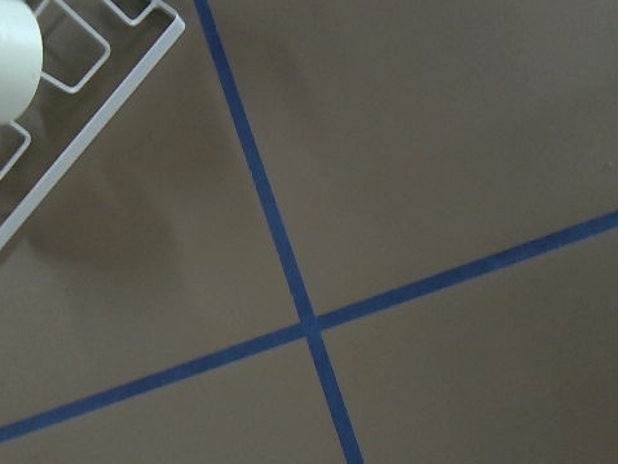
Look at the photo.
### Identify the one closer to the camera: the spot at 447,301 or the cup rack seen at 21,142. Answer in JSON.
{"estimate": "spot at 447,301"}

### For this image, is the spot at 473,282 less than 15cm away from the camera? Answer in JSON.
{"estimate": false}

### the depth at the spot at 500,173, in centimeters? Answer in JSON.
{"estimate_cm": 37.3}

### How far from the camera would you say the spot at 167,317 is, in centimeters? Answer in JSON.
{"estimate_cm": 39.5}

### What's the as-the-crow-flies distance from the spot at 447,301 to the cup rack seen at 21,142, in centimeters? Answer in JSON.
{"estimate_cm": 32.1}

